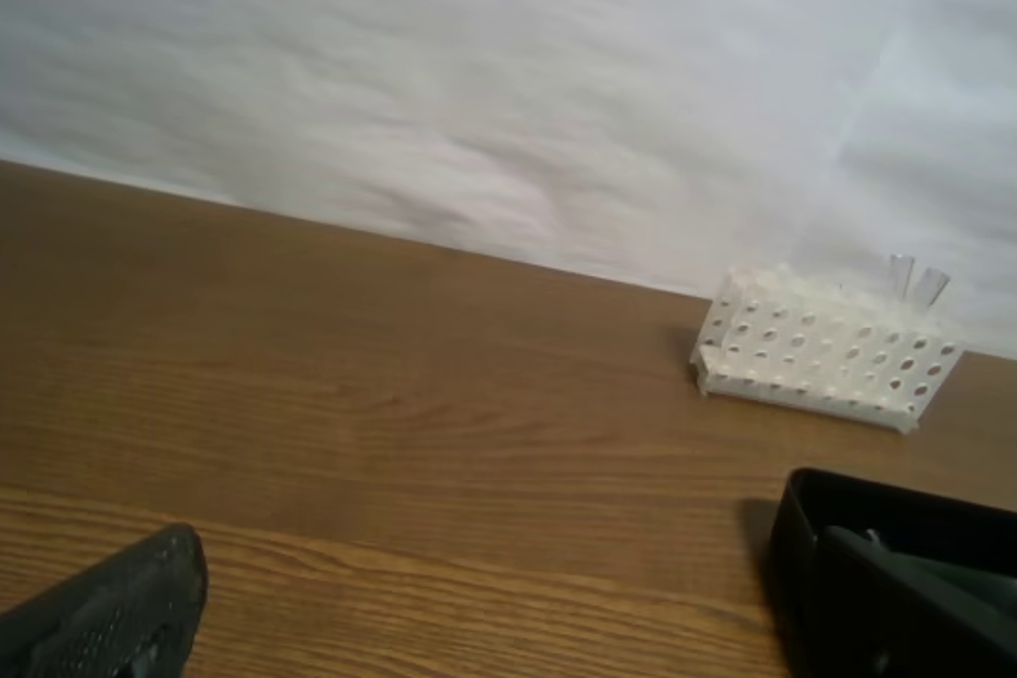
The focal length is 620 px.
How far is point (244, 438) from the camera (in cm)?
35.1
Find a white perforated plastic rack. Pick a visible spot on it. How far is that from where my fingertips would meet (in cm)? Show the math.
Where the fingertips would meet: at (502, 565), depth ~ 9.6 cm
White perforated plastic rack: at (808, 345), depth ~ 46.2 cm
Ahead = object depth - fingertip depth = 46.2 - 9.6 = 36.6 cm
Right of the fingertips ~ 23.1 cm
Down from the fingertips ~ -2.9 cm
Total distance = sqrt(ahead**2 + right**2 + down**2) = sqrt(36.6**2 + 23.1**2 + (-2.9)**2) = 43.4 cm
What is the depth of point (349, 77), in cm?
55.7
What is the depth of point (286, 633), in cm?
25.9
